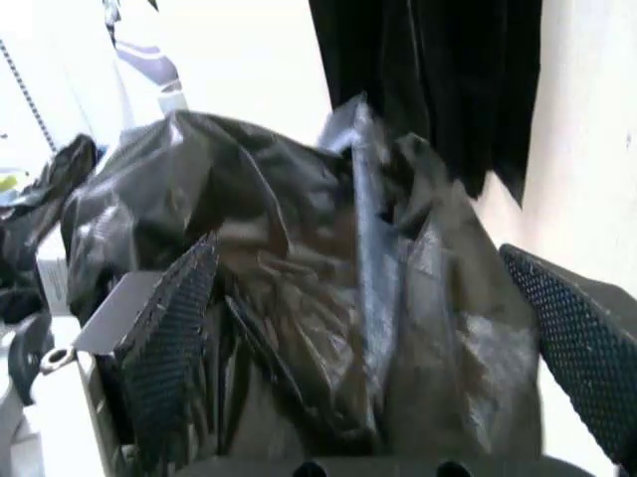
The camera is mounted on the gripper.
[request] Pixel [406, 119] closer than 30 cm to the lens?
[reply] No.
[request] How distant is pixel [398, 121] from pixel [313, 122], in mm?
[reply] Around 177 mm.
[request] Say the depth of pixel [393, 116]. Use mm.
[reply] Around 447 mm.
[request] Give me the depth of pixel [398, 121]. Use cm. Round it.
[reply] Around 45 cm.
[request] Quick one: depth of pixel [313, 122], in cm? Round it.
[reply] Around 57 cm.
